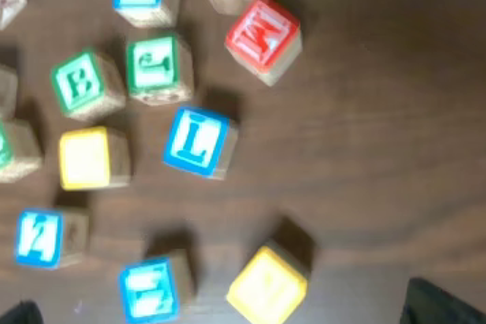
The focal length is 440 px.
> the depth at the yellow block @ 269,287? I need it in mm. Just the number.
225
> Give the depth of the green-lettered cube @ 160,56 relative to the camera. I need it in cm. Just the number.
25
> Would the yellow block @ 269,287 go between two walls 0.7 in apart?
no
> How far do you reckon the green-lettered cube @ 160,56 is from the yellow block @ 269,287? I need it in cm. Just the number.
14
